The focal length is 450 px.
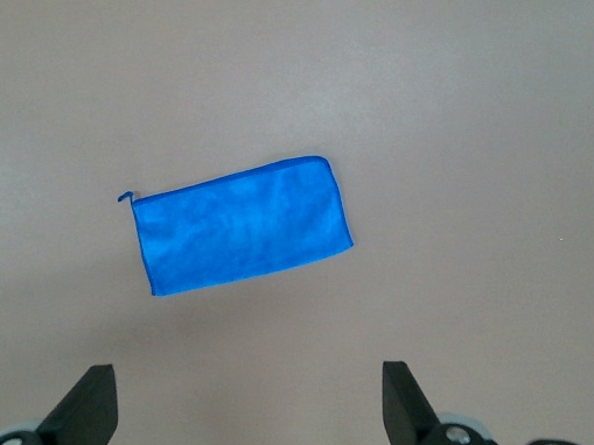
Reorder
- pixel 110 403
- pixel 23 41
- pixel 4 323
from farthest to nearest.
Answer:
pixel 4 323 → pixel 23 41 → pixel 110 403

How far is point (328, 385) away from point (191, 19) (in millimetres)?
563

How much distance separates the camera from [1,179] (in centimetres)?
62.6

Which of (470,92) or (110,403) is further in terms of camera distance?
(470,92)

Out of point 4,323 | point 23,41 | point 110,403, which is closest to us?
point 110,403

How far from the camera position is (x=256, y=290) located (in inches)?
25.99

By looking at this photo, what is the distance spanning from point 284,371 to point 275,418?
0.252 feet

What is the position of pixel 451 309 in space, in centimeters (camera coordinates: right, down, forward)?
(22.5, 12.7, 67.4)

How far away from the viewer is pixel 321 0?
2.002 feet

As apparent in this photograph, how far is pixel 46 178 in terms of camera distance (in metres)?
0.628

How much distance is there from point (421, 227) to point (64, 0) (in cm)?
59.4

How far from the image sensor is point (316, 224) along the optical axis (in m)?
0.648

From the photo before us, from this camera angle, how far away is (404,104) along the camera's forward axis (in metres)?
0.633

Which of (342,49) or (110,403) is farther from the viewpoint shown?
(342,49)

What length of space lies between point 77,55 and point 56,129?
10.9 cm

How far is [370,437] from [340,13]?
0.623 metres

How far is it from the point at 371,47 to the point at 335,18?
0.064m

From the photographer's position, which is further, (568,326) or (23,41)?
(568,326)

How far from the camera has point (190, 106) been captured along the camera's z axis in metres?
0.623

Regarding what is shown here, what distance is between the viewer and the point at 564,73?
24.97 inches

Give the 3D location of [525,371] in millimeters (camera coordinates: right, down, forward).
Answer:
(341, 222, 690)

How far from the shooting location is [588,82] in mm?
637

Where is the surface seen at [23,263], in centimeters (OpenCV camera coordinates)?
(-39.9, 6.1, 64.2)
